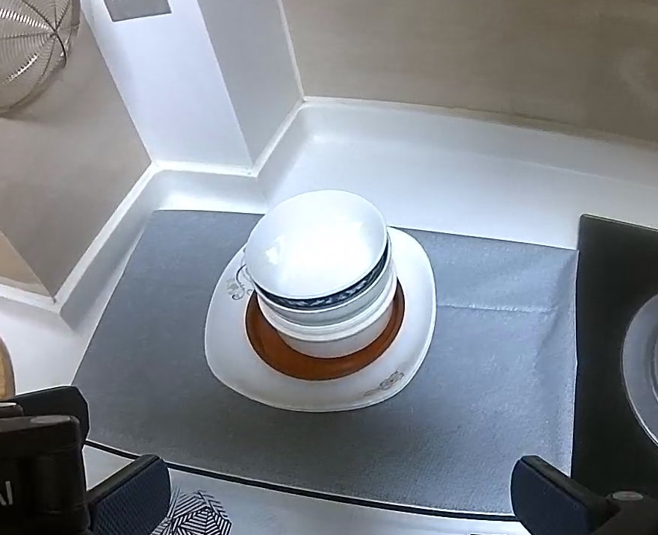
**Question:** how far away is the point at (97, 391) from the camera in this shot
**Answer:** approximately 21.0 inches

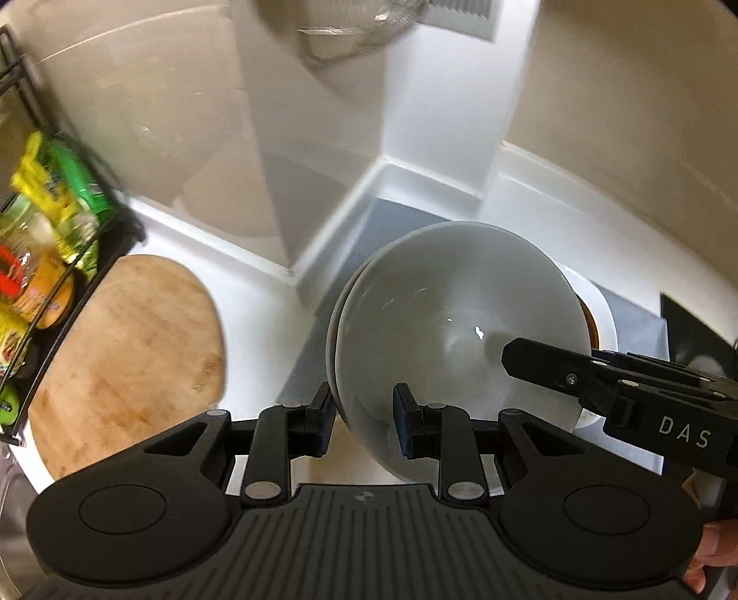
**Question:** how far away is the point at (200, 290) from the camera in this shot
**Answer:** approximately 15.8 inches

